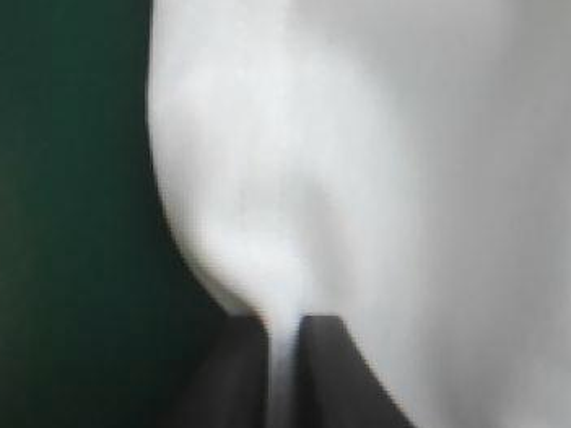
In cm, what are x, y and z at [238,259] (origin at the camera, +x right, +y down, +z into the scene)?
(-0.7, 0.6, 11.5)

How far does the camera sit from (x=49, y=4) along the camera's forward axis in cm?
11.3

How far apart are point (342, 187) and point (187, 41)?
0.105 ft

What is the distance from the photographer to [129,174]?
0.378ft

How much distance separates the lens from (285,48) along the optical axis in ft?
0.40

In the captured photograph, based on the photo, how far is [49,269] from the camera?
116 mm

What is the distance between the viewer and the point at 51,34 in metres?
0.11

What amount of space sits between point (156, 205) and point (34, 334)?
25 millimetres

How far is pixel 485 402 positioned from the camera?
0.399 ft

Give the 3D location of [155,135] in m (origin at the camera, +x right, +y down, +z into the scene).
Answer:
(-0.019, -0.011, 0.114)

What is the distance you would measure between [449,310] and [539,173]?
2.6 cm

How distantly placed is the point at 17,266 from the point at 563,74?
0.09 meters

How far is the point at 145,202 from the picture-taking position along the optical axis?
0.379 ft

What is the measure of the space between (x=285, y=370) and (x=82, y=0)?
0.06 m

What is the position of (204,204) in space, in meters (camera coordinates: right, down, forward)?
(-0.012, -0.001, 0.114)

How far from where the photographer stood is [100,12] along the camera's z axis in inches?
4.49

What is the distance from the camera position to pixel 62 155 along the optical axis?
115 mm
